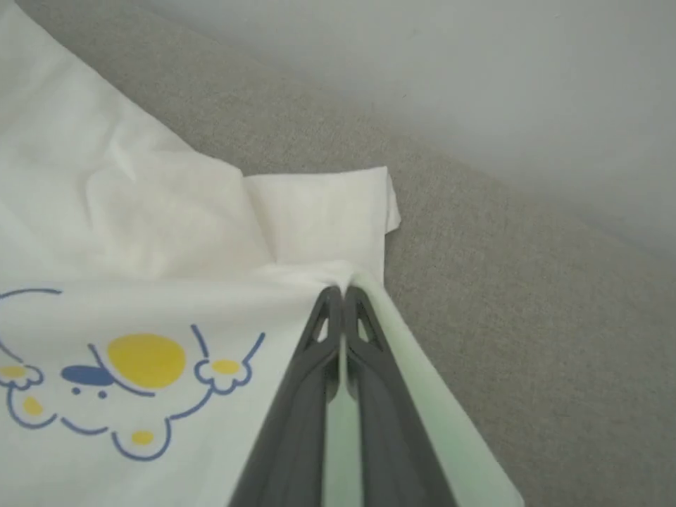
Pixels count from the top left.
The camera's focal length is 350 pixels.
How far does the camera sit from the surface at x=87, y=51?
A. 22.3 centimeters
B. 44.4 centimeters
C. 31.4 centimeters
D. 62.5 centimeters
A.
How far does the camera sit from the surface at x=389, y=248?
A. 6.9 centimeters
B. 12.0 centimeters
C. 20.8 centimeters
C.
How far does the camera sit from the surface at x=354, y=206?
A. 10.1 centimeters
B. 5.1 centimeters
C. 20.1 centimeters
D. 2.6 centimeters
C.
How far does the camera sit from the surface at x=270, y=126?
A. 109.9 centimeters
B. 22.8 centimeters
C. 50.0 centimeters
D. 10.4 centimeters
B.
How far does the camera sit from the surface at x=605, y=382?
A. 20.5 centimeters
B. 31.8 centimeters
A.
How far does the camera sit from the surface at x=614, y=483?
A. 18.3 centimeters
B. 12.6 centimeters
A.
